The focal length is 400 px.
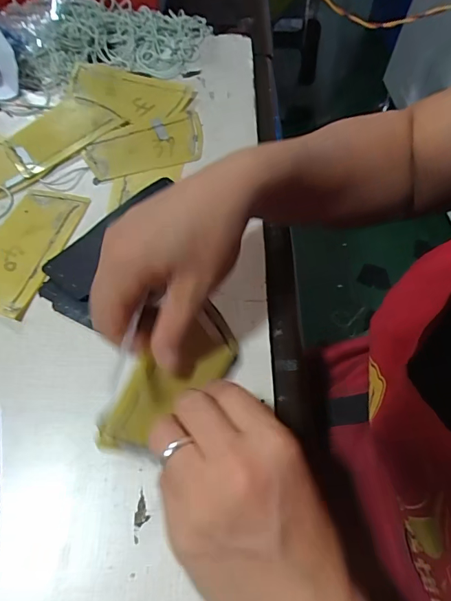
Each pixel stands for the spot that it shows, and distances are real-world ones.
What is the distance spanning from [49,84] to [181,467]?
16.47 inches

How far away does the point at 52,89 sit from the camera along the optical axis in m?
0.424

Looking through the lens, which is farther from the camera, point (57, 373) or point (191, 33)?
point (191, 33)

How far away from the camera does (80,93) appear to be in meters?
0.409

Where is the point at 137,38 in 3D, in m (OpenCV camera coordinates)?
(-0.099, -0.294, 0.453)

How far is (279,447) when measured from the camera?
19.1 cm

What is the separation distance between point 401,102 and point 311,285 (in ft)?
2.748

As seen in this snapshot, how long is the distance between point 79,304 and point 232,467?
18.5cm

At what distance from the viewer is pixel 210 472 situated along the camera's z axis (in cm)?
18.7

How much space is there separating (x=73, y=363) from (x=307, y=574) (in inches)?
7.90

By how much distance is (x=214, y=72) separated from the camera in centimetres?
45.0

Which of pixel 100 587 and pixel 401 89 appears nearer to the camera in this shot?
pixel 100 587

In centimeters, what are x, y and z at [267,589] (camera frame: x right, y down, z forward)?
(1.9, 12.7, 17.7)

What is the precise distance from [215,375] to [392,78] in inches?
60.41

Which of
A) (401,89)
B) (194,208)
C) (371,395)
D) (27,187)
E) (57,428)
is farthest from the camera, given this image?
(401,89)

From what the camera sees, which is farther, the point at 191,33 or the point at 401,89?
the point at 401,89

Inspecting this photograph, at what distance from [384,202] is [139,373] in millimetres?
232

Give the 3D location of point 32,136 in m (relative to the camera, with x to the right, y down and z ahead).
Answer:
(-0.184, -0.157, 0.385)

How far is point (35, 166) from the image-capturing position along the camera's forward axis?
369 millimetres

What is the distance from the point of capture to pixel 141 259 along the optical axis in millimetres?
221

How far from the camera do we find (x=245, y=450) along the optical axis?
7.46 inches

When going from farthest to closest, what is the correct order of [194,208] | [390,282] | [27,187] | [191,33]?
[390,282] → [191,33] → [27,187] → [194,208]

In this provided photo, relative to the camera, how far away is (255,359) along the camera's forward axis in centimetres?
29.8
